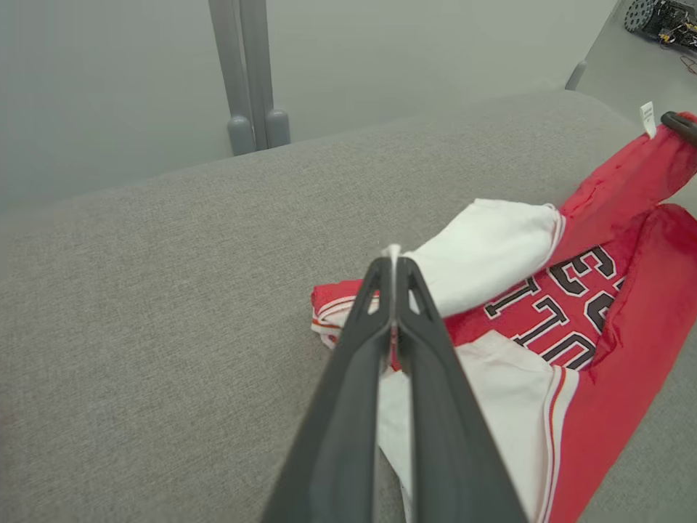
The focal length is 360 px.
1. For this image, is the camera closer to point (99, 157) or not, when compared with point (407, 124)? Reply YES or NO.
NO
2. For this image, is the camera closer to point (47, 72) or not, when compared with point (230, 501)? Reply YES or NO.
NO
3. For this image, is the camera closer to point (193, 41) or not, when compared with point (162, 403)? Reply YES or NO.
NO
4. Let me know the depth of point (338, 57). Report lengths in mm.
625
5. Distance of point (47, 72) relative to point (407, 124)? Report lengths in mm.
464
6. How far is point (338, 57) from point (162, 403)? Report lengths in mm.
613
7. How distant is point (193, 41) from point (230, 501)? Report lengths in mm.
562
